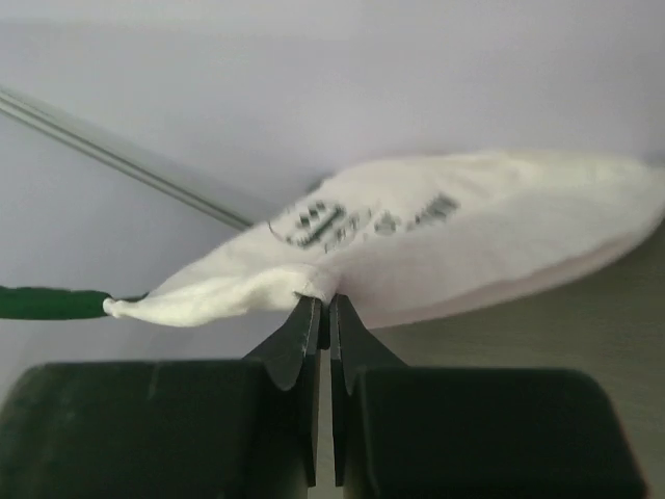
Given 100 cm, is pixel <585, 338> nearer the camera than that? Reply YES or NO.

YES.

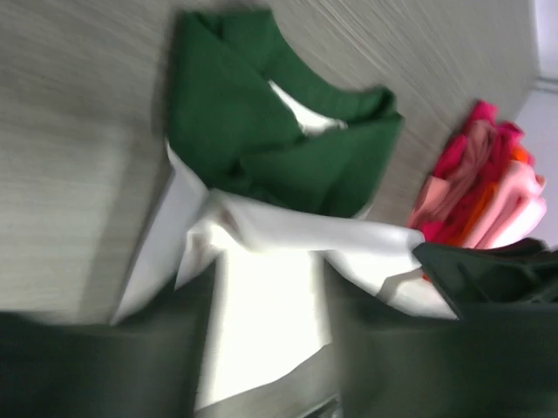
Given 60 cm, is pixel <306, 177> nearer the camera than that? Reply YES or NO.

YES.

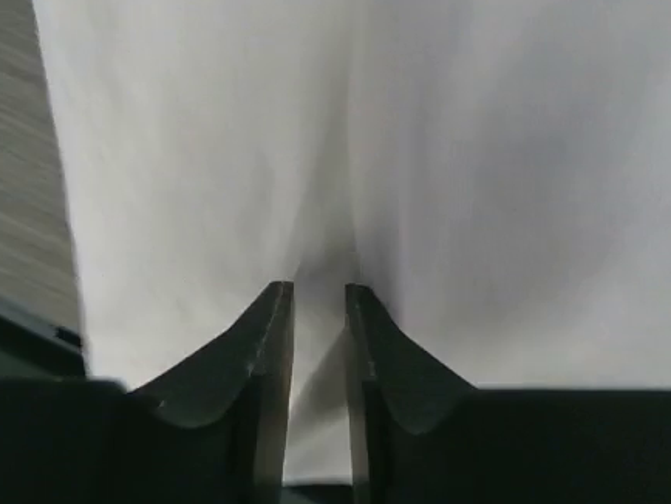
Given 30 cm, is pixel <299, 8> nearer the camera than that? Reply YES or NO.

YES.

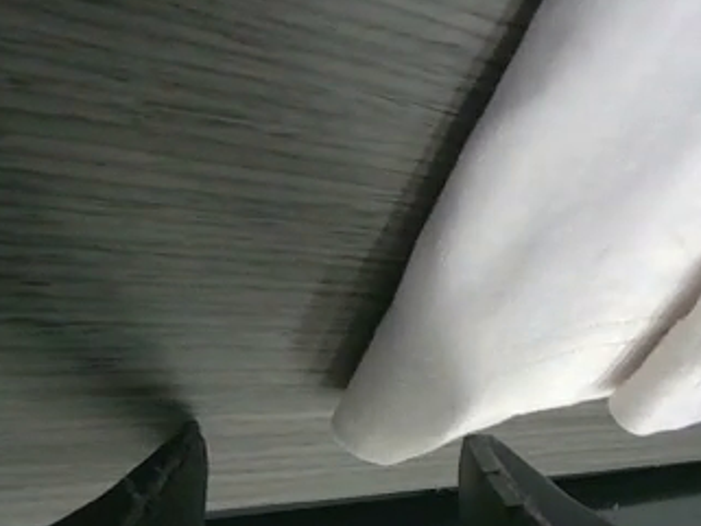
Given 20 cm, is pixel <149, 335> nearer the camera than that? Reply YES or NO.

YES.

